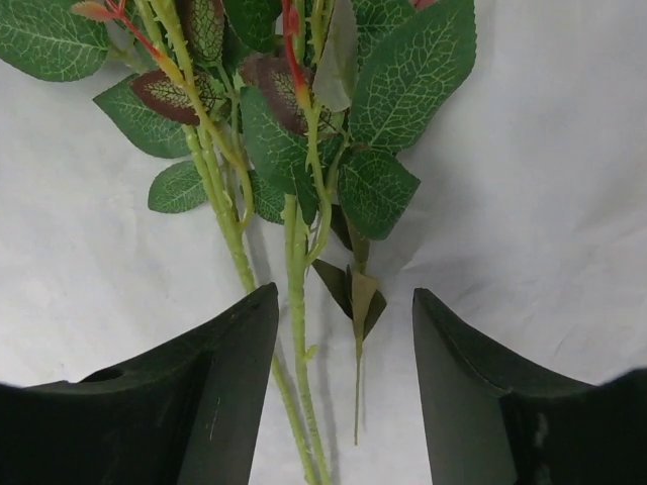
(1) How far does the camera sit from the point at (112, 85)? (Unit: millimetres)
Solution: 170 mm or so.
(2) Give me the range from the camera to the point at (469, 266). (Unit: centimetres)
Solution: About 19.3 cm.
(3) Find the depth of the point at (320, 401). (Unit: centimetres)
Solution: Roughly 23.6 cm.
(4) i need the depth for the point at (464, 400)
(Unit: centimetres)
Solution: Looks like 7.0 cm.
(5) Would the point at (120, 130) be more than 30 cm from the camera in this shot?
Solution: No
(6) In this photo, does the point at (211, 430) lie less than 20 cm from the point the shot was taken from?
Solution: Yes
